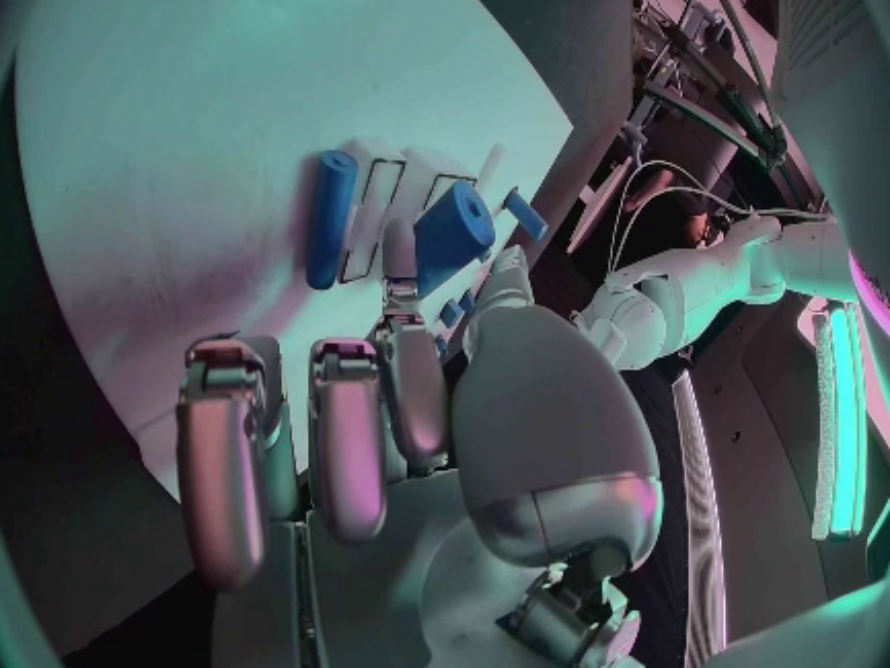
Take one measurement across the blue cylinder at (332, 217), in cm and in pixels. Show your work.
Real size ≈ 5.2 cm
Edges: (324, 287), (340, 151)
Apparent size = √((340 - 324)² + (287 - 151)²) = 137 px
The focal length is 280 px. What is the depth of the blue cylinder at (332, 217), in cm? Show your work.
Distance = focal length · real size / apparent size = 280 · 5.2 / 137 = 10.6 cm
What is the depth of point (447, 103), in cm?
12.4
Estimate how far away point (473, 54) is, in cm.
11.4
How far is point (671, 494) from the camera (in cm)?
138.8
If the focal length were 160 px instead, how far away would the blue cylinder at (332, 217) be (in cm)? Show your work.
Distance = focal length · real size / apparent size = 160 · 5.2 / 137 = 6.1 cm
